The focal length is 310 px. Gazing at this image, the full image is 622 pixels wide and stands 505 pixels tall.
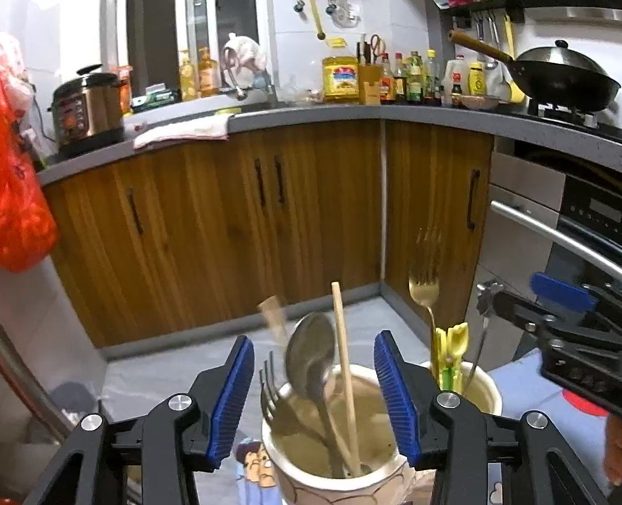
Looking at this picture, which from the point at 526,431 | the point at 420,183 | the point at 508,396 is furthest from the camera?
the point at 420,183

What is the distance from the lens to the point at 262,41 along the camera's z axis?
1328 mm

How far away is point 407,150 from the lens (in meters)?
0.896

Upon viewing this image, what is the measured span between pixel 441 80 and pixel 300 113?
728 mm

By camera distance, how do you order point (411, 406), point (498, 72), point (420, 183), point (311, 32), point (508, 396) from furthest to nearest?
point (311, 32)
point (498, 72)
point (420, 183)
point (508, 396)
point (411, 406)

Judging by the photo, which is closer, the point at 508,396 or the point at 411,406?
the point at 411,406

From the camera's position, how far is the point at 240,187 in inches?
36.78

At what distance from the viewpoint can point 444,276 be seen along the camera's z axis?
0.860m

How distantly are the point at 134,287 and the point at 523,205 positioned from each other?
1.142 meters

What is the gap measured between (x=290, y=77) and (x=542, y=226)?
1264 millimetres

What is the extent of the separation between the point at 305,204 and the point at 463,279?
1.811ft

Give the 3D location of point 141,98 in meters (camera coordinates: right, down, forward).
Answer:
(-0.790, -0.729, 1.177)

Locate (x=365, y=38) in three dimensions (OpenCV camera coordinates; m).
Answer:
(0.249, -1.012, 1.208)

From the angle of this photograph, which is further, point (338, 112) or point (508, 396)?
point (338, 112)

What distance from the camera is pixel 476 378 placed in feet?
0.661

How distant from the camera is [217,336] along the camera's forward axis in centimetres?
114.4

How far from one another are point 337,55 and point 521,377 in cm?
142.0

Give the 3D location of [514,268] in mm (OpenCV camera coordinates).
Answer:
(454, 32, 590)

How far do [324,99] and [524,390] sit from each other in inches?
52.53

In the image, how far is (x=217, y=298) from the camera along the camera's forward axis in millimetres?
1073

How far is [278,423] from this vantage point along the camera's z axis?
0.497 ft

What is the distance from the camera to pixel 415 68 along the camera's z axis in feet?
3.756

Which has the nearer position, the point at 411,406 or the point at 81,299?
the point at 411,406
